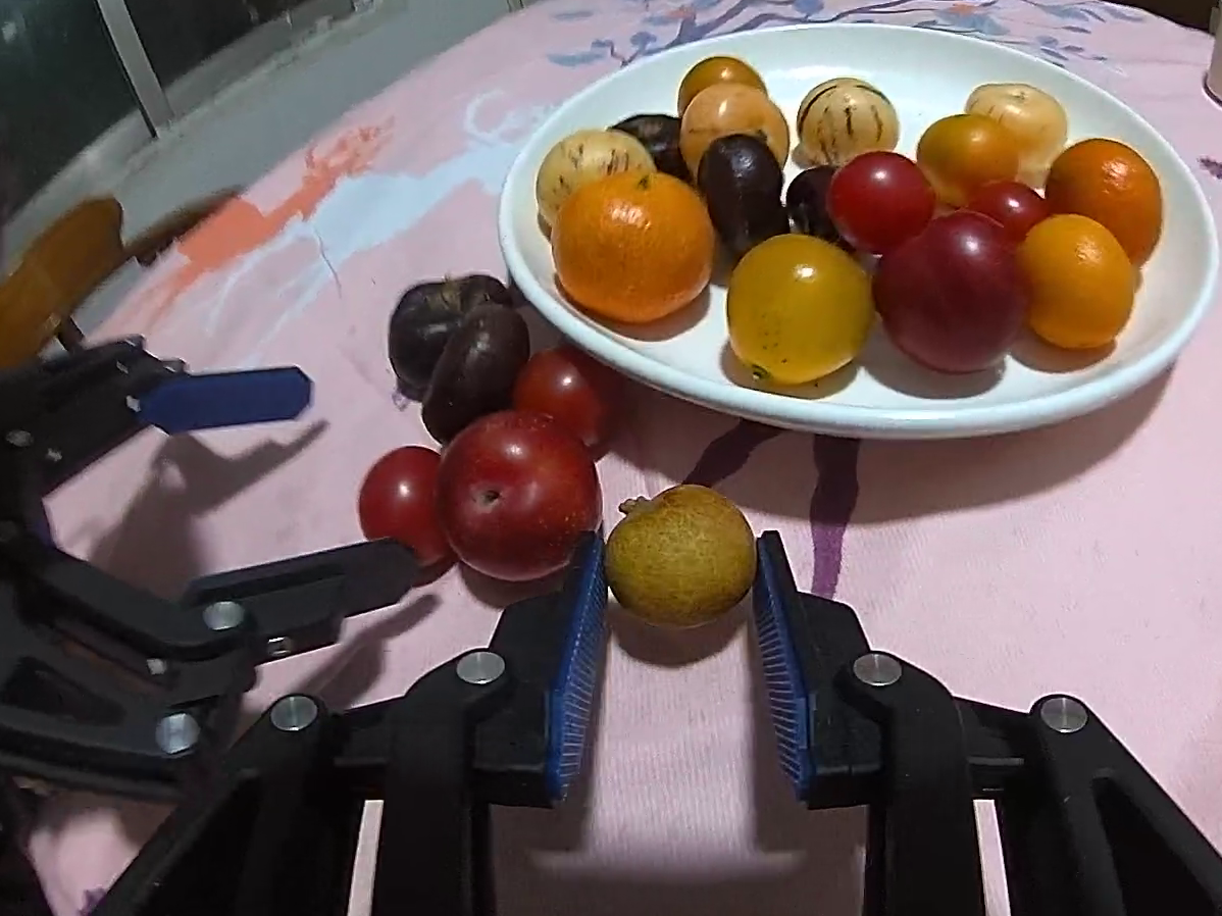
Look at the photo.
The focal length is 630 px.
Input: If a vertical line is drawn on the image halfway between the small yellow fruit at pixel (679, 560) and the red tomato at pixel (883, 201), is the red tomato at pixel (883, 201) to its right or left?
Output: right
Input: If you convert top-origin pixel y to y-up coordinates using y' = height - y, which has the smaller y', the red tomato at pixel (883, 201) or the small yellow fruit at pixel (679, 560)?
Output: the small yellow fruit
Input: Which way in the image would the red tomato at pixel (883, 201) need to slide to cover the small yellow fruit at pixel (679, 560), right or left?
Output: left
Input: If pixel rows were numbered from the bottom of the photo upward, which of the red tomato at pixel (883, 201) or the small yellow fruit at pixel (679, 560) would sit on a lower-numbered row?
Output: the small yellow fruit
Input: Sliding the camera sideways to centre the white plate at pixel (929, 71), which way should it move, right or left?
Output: right
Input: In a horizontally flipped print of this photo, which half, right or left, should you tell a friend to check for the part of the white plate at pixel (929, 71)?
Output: left
